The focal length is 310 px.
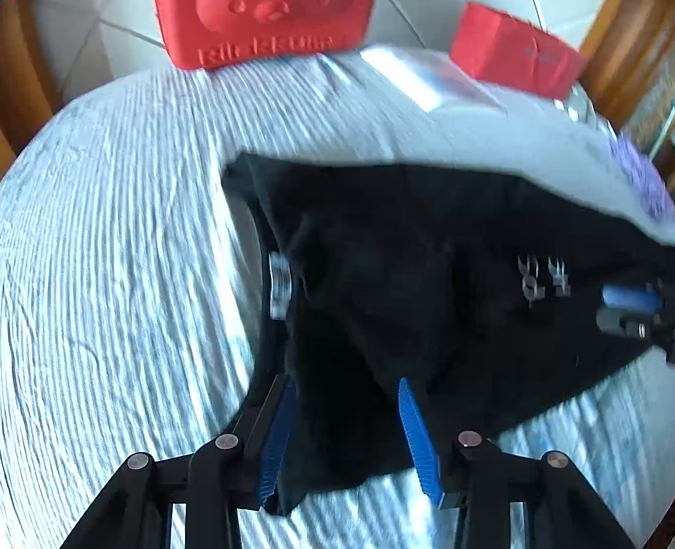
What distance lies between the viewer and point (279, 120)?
29.0 cm

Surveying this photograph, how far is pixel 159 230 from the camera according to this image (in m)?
0.214

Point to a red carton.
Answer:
(512,50)

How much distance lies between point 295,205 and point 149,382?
154 millimetres

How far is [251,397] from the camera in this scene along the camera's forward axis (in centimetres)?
16.6

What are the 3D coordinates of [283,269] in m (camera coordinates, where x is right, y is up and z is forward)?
(-0.037, 0.004, 0.207)

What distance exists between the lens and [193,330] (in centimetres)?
18.2

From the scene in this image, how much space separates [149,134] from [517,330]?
0.398 metres

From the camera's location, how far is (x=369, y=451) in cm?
15.1

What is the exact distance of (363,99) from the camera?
1.073 ft

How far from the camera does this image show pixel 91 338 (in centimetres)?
16.9

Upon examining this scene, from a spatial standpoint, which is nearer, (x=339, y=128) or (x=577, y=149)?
(x=339, y=128)

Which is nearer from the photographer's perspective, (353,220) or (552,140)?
(353,220)

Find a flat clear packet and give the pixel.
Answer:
(422, 79)

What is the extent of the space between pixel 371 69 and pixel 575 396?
1.526 feet

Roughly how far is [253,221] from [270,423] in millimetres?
172

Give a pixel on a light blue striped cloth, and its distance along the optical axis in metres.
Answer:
(99,264), 0.196 metres

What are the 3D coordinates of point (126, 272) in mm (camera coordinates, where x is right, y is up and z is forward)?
(-161, 6, 196)

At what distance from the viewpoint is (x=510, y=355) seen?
7.18 inches

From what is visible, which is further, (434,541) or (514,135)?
(514,135)
